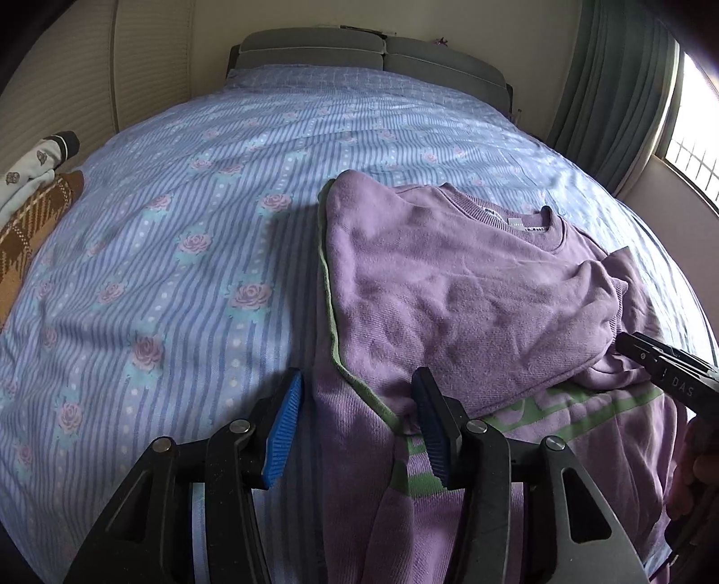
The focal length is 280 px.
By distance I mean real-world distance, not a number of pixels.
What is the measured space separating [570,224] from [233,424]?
364 millimetres

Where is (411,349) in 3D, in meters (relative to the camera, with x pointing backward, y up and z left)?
(-0.120, -0.020, -0.025)

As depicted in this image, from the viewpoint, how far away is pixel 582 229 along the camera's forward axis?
0.877 ft

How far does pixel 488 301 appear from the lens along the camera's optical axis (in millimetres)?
139

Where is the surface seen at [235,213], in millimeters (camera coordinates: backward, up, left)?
(-180, 67, 88)

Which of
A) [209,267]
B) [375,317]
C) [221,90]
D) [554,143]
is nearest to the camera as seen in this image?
[375,317]

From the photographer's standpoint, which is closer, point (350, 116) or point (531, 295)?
point (531, 295)

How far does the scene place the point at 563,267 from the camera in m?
0.172

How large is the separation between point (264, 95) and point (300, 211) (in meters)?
0.655

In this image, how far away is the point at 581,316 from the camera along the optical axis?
0.402 feet

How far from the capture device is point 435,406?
85 millimetres

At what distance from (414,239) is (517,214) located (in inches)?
6.13

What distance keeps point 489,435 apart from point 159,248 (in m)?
0.209

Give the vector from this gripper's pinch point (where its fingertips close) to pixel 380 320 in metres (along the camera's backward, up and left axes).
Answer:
(0.007, 0.028, -0.011)

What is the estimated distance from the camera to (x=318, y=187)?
210 mm

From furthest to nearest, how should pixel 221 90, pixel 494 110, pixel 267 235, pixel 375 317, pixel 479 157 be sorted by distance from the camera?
pixel 494 110, pixel 221 90, pixel 479 157, pixel 267 235, pixel 375 317

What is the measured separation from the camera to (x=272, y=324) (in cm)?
13.0

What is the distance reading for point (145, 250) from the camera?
149 mm

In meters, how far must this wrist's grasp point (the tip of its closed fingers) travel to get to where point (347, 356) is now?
0.025

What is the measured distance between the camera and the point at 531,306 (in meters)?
0.133

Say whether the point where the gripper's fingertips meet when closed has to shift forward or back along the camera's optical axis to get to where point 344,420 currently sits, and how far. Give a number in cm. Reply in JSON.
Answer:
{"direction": "back", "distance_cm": 3.7}

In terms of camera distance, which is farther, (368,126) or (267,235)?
(368,126)

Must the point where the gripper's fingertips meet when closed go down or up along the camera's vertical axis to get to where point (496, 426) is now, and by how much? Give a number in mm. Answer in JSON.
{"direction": "down", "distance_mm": 25}

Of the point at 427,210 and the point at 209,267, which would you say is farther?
the point at 427,210

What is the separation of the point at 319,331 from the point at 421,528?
0.097m

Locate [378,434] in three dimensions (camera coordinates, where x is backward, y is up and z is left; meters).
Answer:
(-0.090, -0.046, -0.008)

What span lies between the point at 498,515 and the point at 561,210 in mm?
383
